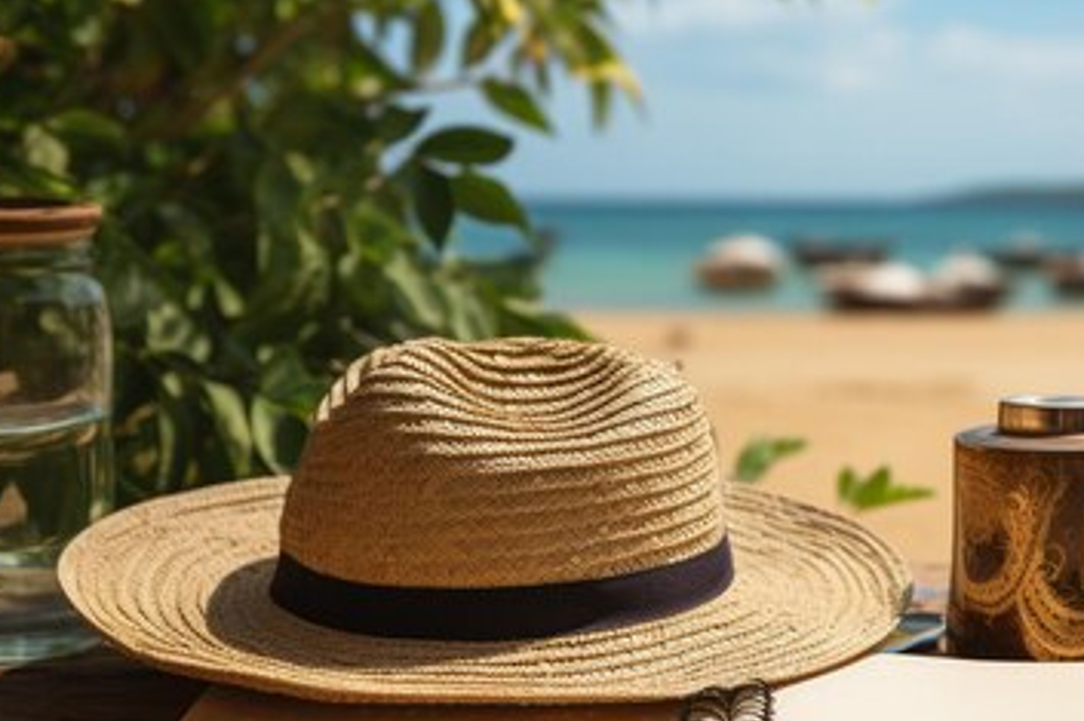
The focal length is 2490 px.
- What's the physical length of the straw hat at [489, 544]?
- 0.349 m
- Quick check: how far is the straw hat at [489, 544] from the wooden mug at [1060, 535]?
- 0.243 m
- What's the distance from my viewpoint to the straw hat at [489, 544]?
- 1.049 m
